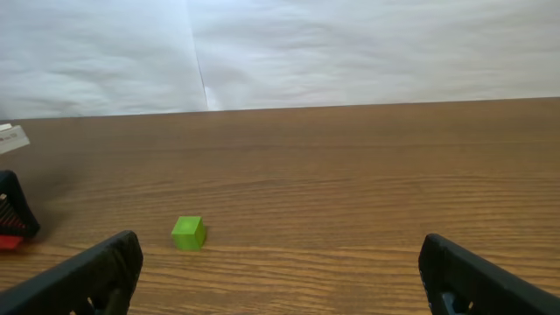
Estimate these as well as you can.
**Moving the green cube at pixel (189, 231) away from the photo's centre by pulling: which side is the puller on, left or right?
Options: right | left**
left

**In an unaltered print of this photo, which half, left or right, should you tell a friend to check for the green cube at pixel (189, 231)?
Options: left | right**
left

